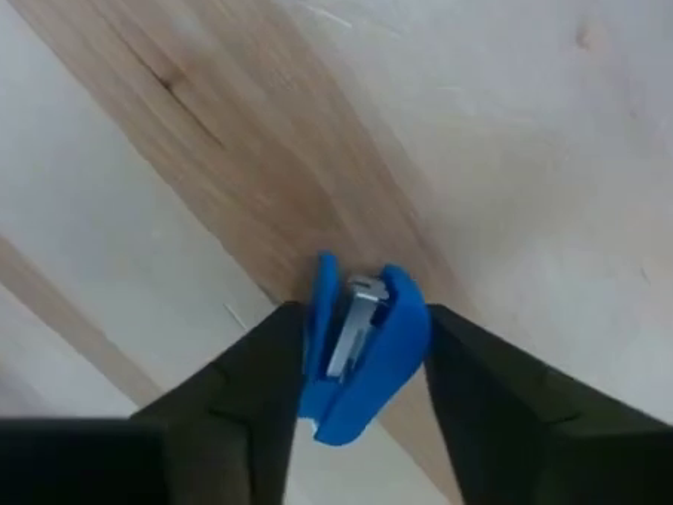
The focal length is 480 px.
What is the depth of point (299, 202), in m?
0.103
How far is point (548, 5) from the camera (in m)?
0.092
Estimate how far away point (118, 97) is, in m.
0.093
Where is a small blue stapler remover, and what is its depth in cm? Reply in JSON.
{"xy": [369, 320], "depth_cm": 9.8}
